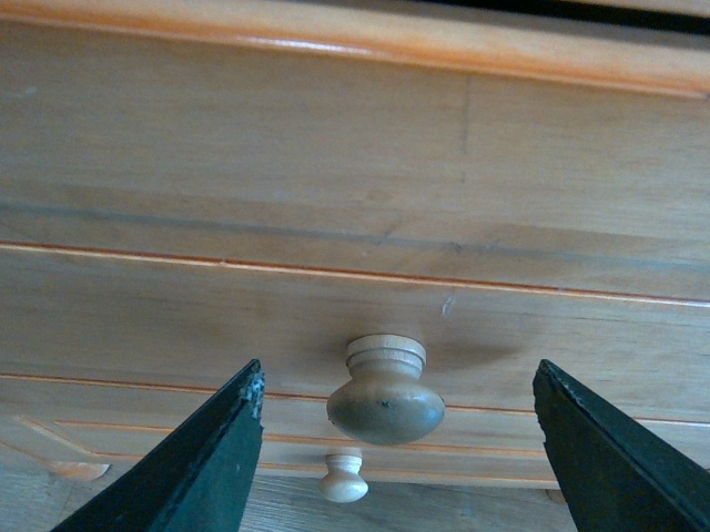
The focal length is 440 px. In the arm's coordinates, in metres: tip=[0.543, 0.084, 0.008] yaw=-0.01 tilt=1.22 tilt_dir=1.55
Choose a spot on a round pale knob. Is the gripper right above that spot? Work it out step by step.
Round pale knob: at (341, 487)
Going straight down, the gripper lands at: (390, 370)
Error right in the picture ≈ -0.007 m
Error up in the picture ≈ 0.009 m (measured in the arm's xy plane; from this camera angle, the point appears below the landing spot)
Picture right, in the arm's axes = (cos(yaw), sin(yaw)) = (cos(-0.01), sin(-0.01)) = (1.000, -0.010)
Picture up, in the arm's axes = (-sin(yaw), cos(yaw)) = (0.010, 1.000)
Move = error right × picture right + error up × picture up = -0.007 × (1.000, -0.010) + 0.009 × (0.010, 1.000) = (-0.007, 0.009) m
Target = tip + move = (0.543, 0.084) + (-0.007, 0.009) = (0.536, 0.093) m
Distance to move = √((-0.007)² + 0.009²) = 0.011 m
Lined up (within 0.02 m)? 0.011 < 0.02, so yes
